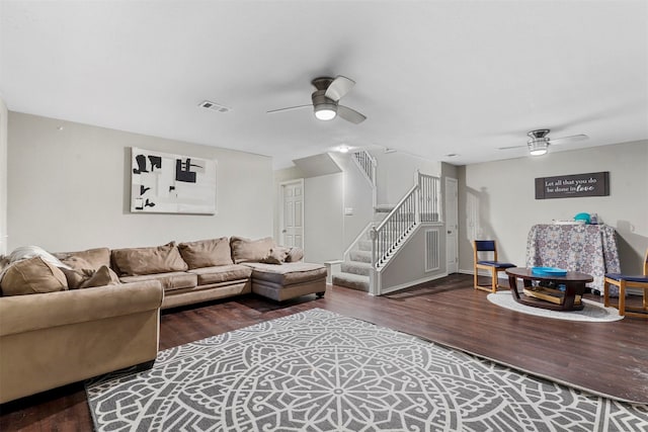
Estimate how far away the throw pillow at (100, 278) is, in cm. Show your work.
Opposite edges: (79, 287), (120, 282)
Real size ~ 30.3 cm
Size in the image = sqrt((120 - 79)**2 + (287 - 282)**2) = 41 px
Focal length ~ 310 px
Depth = focal length * real size / size in the image = 310 * 30.3 / 41 = 229.1 cm
